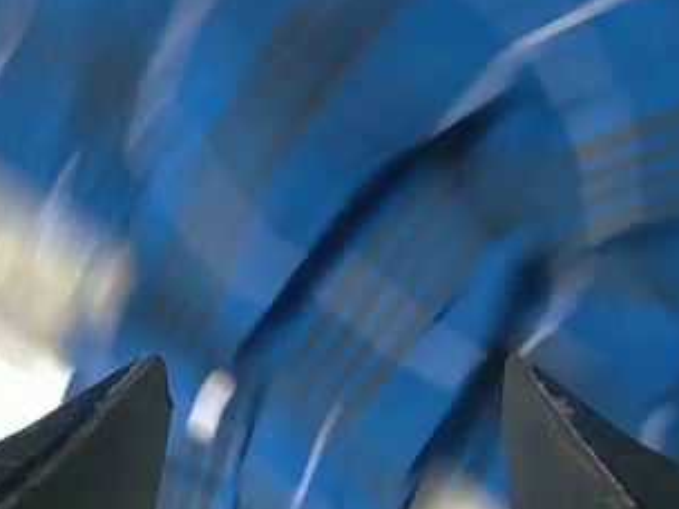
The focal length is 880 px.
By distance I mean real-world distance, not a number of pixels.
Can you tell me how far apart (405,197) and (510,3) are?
0.07 meters

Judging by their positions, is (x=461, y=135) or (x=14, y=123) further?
(x=14, y=123)

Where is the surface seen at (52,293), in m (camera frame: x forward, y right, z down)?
(0.388, -0.126, 0.017)

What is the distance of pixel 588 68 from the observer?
0.27 m

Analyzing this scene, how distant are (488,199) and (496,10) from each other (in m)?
0.06

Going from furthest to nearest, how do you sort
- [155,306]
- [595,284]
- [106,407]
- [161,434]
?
[155,306]
[595,284]
[161,434]
[106,407]

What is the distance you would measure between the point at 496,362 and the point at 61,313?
201 mm

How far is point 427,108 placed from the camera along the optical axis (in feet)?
0.94

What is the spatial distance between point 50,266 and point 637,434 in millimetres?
253

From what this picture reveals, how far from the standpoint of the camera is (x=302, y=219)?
11.88 inches

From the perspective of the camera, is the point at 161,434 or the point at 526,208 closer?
the point at 161,434

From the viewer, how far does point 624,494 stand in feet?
0.28

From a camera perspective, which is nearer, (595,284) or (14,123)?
(595,284)

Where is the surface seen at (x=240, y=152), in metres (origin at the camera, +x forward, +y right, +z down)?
(0.317, -0.035, -0.036)

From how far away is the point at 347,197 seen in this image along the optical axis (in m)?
0.30

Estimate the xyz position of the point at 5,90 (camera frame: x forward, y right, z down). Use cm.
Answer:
(37.3, -14.0, -6.9)

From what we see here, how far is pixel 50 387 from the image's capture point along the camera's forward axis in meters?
0.40

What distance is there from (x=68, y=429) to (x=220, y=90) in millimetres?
225

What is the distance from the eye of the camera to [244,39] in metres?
0.31

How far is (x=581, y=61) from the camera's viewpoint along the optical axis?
0.870 ft

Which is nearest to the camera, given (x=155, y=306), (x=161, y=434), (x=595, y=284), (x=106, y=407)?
(x=106, y=407)

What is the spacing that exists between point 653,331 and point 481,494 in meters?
0.09

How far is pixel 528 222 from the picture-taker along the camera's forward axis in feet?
0.92
